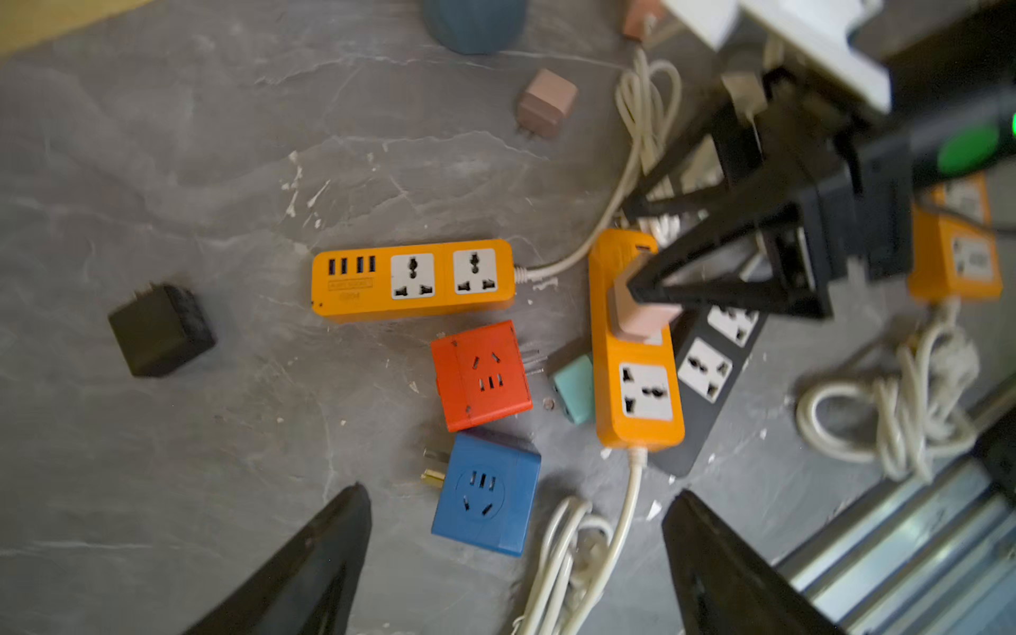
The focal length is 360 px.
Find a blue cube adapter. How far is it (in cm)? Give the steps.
Position in the image: (487, 495)
Opposite edges: (445, 477), (532, 501)
Size in pixels = sqrt((532 - 445)^2 + (501 - 477)^2) = 90 px
True size ≈ 5.7 cm
Distance = focal length * true size / size in pixels = 360 * 5.7 / 90 = 22.8 cm
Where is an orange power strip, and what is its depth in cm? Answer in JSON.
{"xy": [608, 397], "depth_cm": 22.0}
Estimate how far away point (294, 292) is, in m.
0.30
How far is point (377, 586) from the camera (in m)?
0.26
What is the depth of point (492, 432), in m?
0.29
